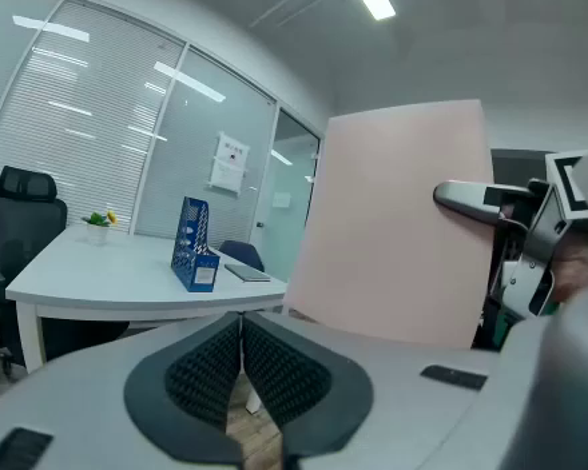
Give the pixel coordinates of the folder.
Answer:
(390, 223)

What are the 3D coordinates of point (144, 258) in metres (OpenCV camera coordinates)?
(-0.635, 0.116, 0.718)

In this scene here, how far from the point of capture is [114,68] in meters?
0.720

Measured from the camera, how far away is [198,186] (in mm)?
1424

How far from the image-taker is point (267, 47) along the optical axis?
5.525ft

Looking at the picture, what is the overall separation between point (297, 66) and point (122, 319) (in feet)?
9.570

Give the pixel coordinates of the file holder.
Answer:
(194,243)

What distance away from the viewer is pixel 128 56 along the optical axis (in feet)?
2.507

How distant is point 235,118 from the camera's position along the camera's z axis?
1.573 m

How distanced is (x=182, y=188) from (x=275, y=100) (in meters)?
1.402

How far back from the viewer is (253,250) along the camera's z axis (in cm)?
170.0

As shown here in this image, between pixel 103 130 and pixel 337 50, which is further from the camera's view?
pixel 337 50

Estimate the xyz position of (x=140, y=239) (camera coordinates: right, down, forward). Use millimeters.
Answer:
(-928, 46, 1009)

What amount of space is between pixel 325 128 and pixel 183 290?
283.3 cm

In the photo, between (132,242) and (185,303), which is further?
(132,242)

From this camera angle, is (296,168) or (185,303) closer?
(185,303)

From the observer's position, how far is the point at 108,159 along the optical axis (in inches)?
34.32

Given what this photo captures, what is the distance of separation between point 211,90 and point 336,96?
2.225 metres

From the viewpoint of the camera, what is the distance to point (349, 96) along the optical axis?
275.2cm
